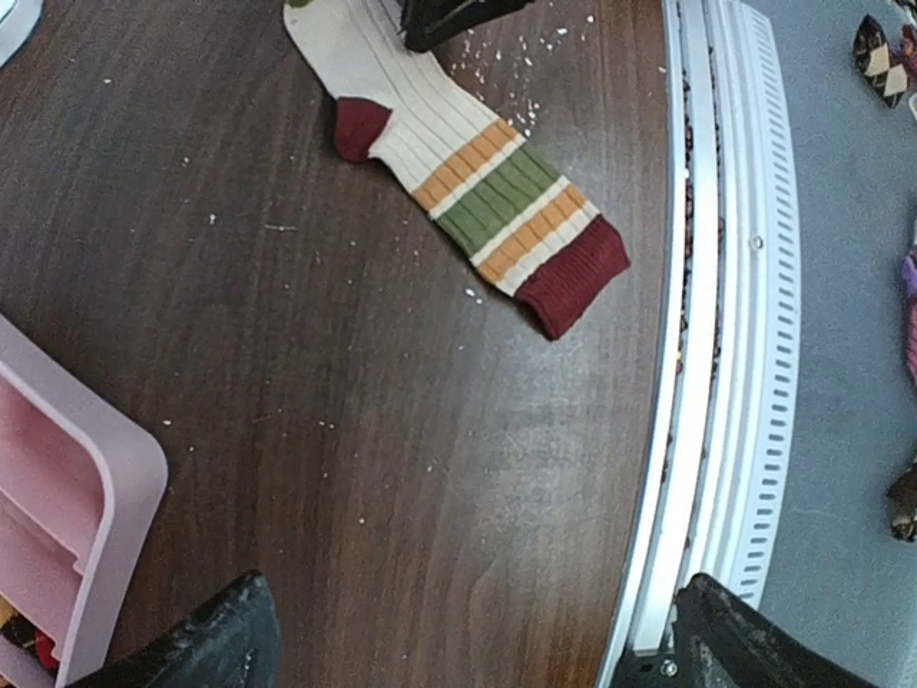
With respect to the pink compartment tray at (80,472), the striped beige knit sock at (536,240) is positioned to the right in the frame.
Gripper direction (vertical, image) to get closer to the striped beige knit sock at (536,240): up.
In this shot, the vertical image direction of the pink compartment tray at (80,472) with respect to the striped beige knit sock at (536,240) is down.
